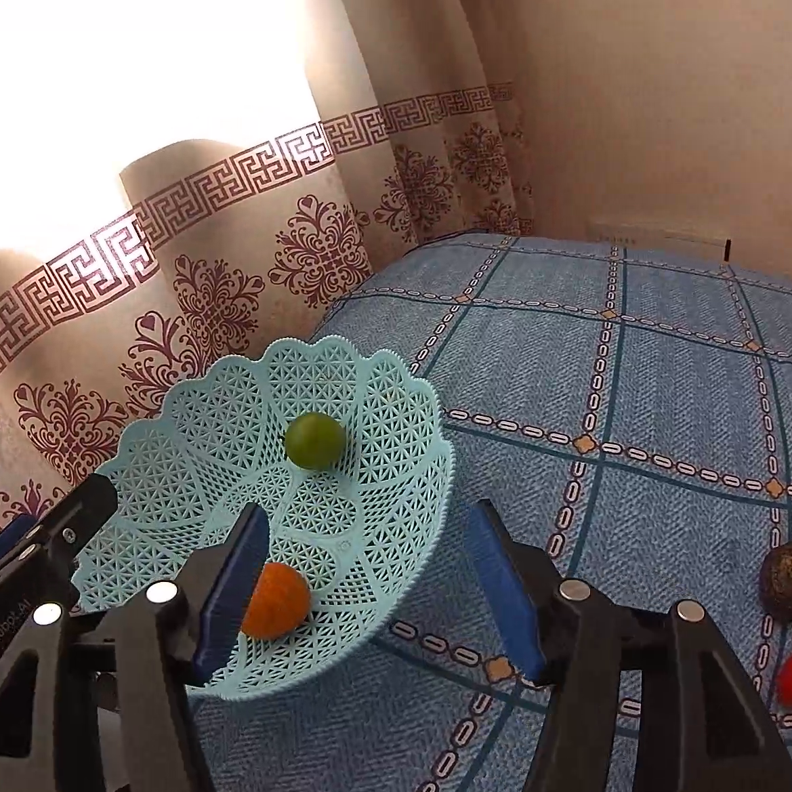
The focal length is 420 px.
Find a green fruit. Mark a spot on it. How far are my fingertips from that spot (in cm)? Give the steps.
Where the fingertips would meet: pixel (371, 517), depth ~ 12.9 cm
Green fruit: pixel (313, 436), depth ~ 23.8 cm
Ahead = object depth - fingertip depth = 23.8 - 12.9 = 10.9 cm
Right of the fingertips ~ -3.2 cm
Down from the fingertips ~ -1.7 cm
Total distance = sqrt(ahead**2 + right**2 + down**2) = sqrt(10.9**2 + (-3.2)**2 + (-1.7)**2) = 11.5 cm
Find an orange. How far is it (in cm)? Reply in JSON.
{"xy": [279, 605], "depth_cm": 16.4}
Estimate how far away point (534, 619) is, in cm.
6.9
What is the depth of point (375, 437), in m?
0.239
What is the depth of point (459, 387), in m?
0.272
